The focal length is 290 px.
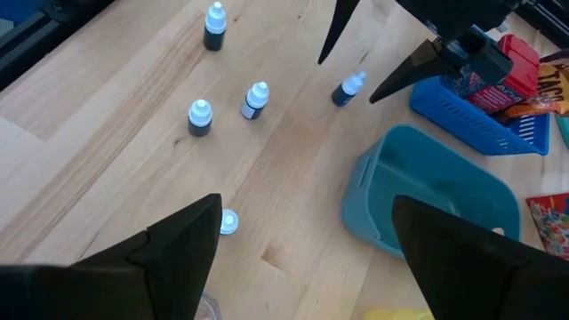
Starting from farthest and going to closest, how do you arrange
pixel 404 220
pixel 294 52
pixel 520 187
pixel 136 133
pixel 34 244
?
pixel 520 187 → pixel 294 52 → pixel 136 133 → pixel 34 244 → pixel 404 220

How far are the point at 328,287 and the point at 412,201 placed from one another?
0.181 meters

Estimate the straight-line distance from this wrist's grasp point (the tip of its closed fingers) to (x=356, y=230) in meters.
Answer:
0.154

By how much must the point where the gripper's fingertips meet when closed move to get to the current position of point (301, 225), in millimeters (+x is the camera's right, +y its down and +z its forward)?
(6, 41, 149)

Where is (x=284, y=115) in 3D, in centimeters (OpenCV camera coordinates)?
(0.1, -4.2, 28.5)

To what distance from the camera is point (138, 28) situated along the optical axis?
0.264 meters

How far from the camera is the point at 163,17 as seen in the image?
275 mm

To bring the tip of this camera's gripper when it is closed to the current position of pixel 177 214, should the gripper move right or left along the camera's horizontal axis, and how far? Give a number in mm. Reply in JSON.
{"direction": "left", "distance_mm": 42}

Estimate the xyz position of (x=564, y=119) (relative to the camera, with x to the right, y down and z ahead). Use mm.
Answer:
(412, -56, 418)

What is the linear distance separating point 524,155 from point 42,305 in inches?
19.40

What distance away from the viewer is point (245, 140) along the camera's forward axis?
265 millimetres

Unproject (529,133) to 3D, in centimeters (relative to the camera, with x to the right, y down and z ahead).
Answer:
(28.1, -2.8, 32.6)

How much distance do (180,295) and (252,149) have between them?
196mm

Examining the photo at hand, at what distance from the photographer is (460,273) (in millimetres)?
72

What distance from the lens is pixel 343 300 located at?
0.251 metres

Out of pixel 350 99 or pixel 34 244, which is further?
pixel 350 99

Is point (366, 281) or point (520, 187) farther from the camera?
point (520, 187)

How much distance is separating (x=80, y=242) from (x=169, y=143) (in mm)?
95

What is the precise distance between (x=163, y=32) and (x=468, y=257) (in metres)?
0.293

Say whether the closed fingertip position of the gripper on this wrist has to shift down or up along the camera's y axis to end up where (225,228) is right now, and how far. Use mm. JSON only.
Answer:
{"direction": "down", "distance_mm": 31}

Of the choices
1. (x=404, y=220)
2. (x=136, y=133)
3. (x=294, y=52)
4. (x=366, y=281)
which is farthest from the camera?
(x=294, y=52)

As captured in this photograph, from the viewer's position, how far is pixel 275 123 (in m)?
0.279

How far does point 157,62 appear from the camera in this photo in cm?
26.0

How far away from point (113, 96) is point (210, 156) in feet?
0.309

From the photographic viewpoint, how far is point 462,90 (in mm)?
325

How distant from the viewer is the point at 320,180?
0.908 feet

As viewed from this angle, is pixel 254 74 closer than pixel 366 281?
No
